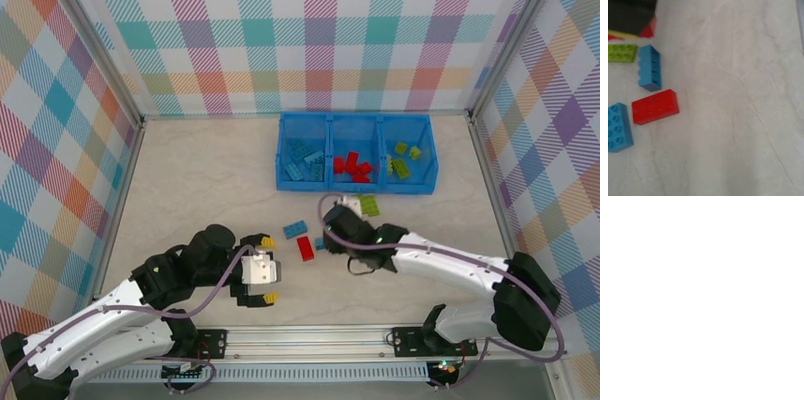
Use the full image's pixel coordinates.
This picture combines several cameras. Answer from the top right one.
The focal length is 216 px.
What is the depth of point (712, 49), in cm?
32.3
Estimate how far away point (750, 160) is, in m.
0.25
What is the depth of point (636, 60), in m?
0.36
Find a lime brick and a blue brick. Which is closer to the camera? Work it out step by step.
Lime brick: pixel (619, 52), depth ≈ 36.1 cm
Blue brick: pixel (617, 126), depth ≈ 29.6 cm
Comparison: 29.6 < 36.1
Closer: blue brick
